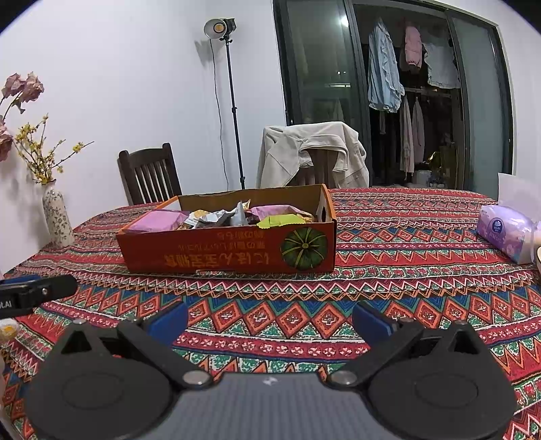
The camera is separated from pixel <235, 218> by 0.33m.
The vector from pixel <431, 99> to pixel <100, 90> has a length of 3.70m.
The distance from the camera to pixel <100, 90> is 0.71m.
